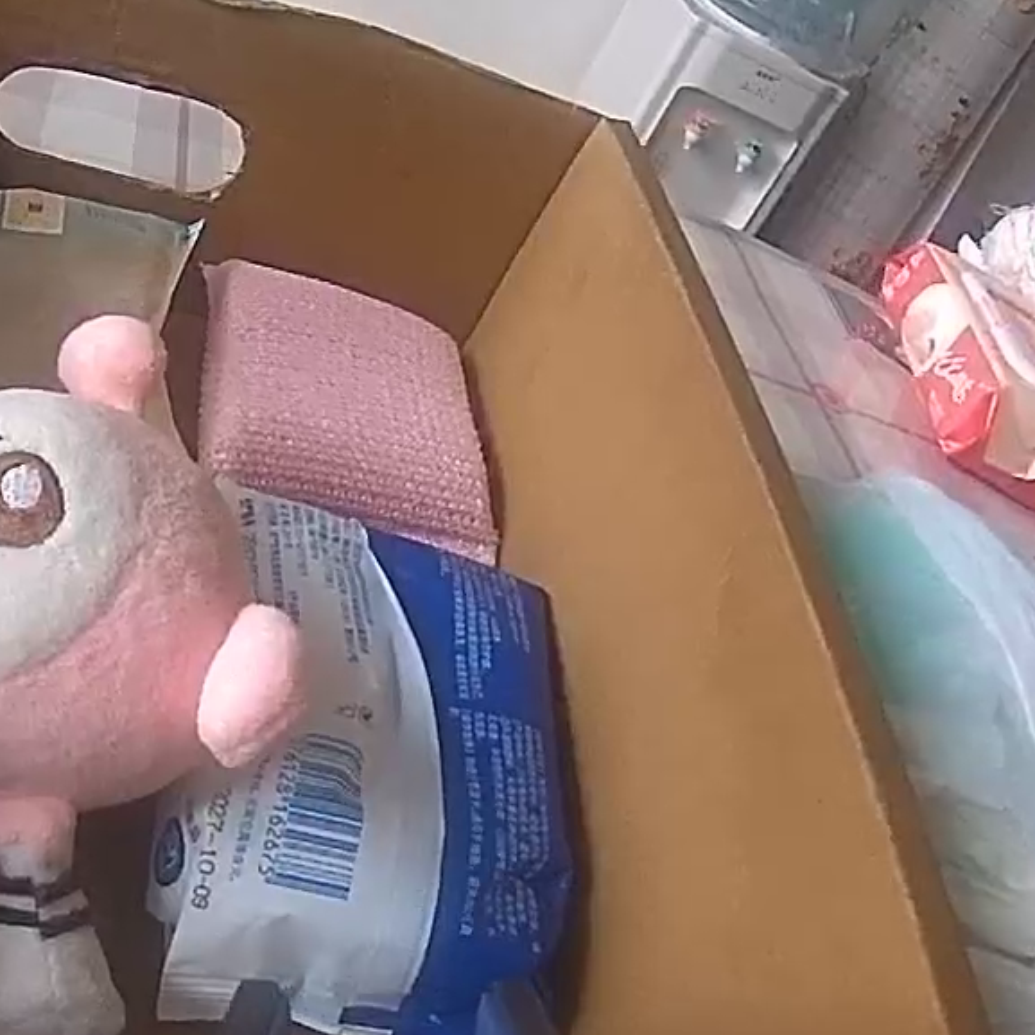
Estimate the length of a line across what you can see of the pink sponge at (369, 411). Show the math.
True size ≈ 8.4 cm
Edges: (202, 358), (484, 448)
Apparent size = √((484 − 202)² + (448 − 358)²) = 296 px
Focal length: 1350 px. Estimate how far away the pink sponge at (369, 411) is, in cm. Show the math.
Distance from the camera = focal length × true size / apparent size = 1350 × 8.4 / 296 = 38.3 cm
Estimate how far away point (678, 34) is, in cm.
165.0
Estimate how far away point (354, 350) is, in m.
0.39
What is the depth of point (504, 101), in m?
0.38
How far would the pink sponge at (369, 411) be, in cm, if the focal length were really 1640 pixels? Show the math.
Distance from the camera = focal length × true size / apparent size = 1640 × 8.4 / 296 = 46.5 cm
